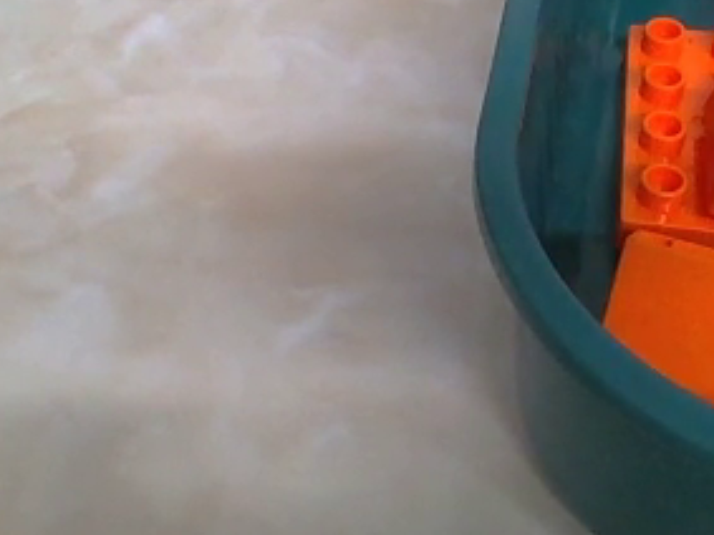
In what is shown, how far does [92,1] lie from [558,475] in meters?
0.187

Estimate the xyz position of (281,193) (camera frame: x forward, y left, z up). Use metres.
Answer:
(0.223, 0.017, 0.017)

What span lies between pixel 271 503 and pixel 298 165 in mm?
83

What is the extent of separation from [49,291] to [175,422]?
1.74 inches

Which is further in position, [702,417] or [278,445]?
[278,445]

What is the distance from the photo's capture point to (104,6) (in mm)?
271

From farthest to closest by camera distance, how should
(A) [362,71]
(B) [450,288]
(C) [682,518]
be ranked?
(A) [362,71] → (B) [450,288] → (C) [682,518]

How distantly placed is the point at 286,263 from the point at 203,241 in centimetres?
2.0

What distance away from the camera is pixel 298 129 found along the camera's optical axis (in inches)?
9.28

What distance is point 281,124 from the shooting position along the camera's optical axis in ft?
0.779

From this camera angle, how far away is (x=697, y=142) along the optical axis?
208mm

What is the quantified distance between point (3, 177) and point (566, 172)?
12.9 cm

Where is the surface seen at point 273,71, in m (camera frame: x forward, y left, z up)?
(0.250, 0.021, 0.050)

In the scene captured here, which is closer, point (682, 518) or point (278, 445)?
point (682, 518)

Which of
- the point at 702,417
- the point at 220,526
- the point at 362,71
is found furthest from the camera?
the point at 362,71

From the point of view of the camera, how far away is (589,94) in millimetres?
233

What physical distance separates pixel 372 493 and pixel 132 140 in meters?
0.108

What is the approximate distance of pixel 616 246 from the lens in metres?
0.200

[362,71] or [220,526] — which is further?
[362,71]

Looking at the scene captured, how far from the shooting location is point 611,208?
0.209 m

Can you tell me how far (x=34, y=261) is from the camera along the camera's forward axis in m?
0.214

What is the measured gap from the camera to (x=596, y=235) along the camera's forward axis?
0.205m

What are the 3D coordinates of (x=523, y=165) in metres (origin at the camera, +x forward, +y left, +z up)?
(0.140, -0.024, 0.015)
